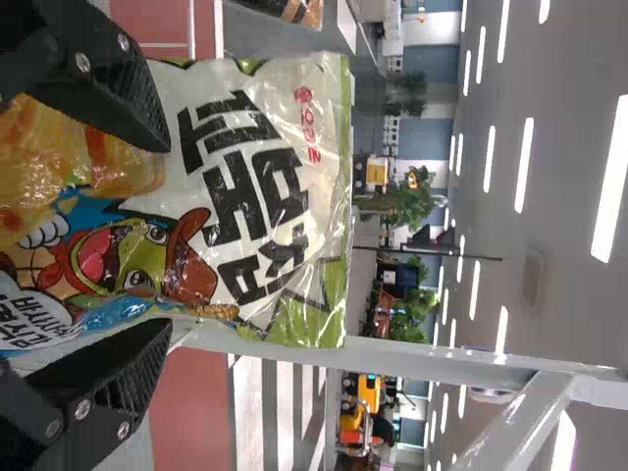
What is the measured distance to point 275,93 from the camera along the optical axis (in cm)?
20.3

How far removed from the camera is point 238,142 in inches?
7.55

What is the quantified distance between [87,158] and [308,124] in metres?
0.110

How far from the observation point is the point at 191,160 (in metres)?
0.188

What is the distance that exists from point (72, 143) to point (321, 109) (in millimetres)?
123

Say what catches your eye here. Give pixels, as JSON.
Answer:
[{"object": "snack bag", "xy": [294, 182]}]

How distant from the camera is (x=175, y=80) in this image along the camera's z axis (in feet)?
0.636

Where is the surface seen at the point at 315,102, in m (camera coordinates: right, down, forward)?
(-0.002, -0.071, 0.209)

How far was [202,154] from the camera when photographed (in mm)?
189

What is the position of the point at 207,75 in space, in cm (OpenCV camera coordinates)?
(-5.7, -8.1, 19.7)

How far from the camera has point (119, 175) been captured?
18.3 cm

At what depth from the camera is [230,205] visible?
190mm

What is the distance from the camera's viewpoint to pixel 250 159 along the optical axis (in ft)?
0.627

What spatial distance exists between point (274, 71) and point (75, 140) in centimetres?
10.3

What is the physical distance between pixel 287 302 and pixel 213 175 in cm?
7.7
